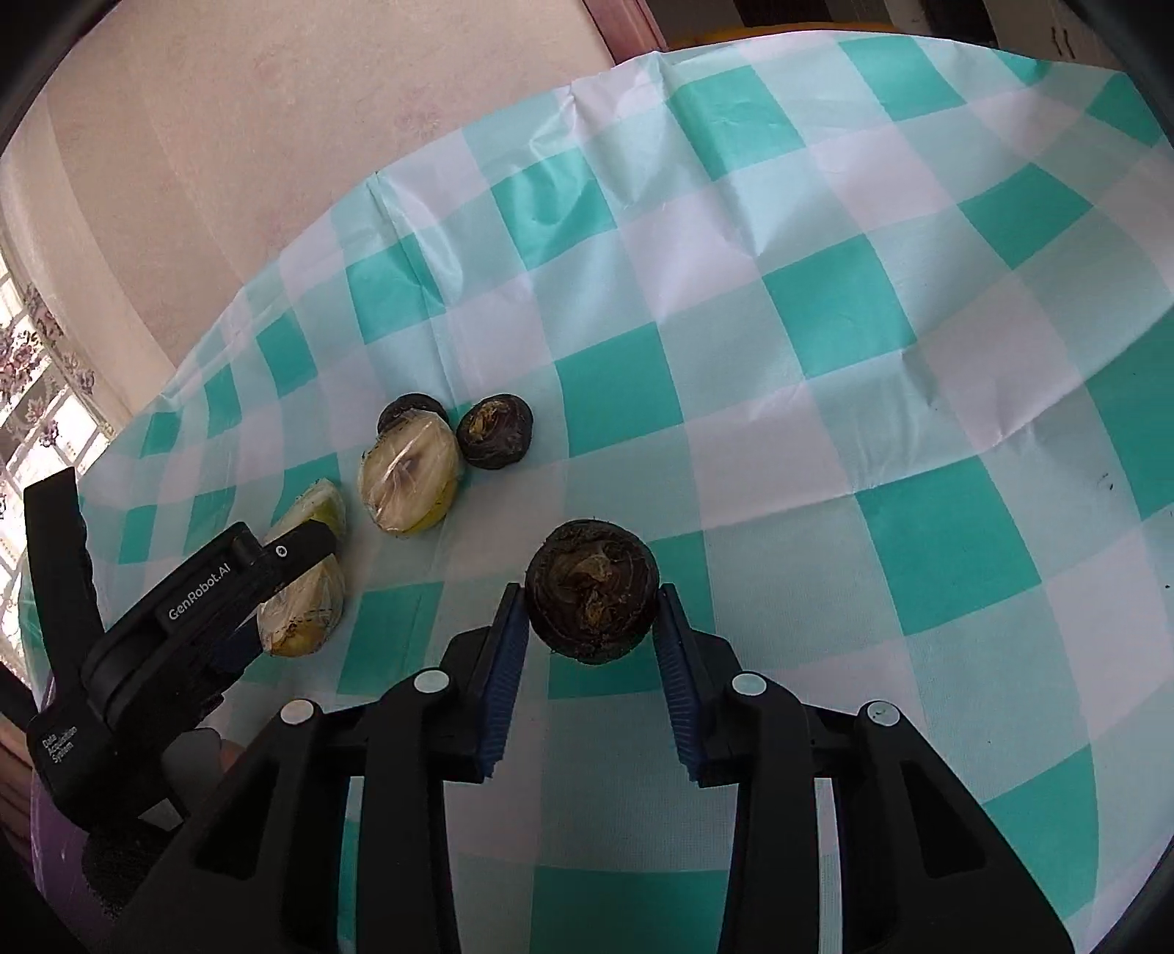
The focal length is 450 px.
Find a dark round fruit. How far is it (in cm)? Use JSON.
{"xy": [591, 587], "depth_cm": 11.0}
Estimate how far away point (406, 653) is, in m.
0.173
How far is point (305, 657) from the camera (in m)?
0.196
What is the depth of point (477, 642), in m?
0.094
